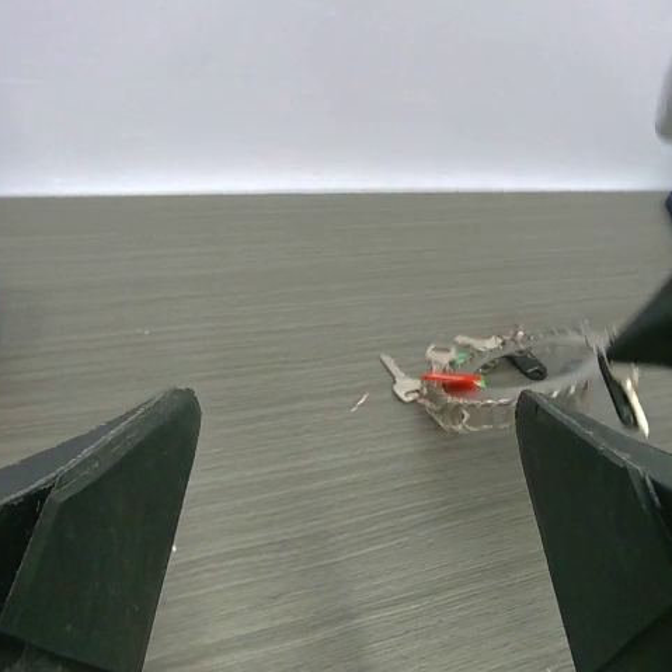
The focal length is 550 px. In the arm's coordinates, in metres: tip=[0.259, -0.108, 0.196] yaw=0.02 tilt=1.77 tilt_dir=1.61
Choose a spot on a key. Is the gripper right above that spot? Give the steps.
Key: pixel (407, 387)
Spot straight below the gripper: (307, 670)
Gap right in the image ≈ 0.061 m
Gap up in the image ≈ 0.199 m
Image right, in the arm's axes = (cos(yaw), sin(yaw)) = (cos(0.02), sin(0.02)) = (1.000, 0.020)
Image up, in the arm's axes = (-sin(yaw), cos(yaw)) = (-0.020, 1.000)
Move = gap right · image right + gap up · image up = 0.061 · (1.000, 0.020) + 0.199 · (-0.020, 1.000) = (0.057, 0.200) m
Target = tip + move = (0.259, -0.108) + (0.057, 0.200) = (0.316, 0.092) m
Length of the move = √(0.057² + 0.200²) = 0.208 m
Lined up (within 0.02 m)? 0.208 ≥ 0.02, so no
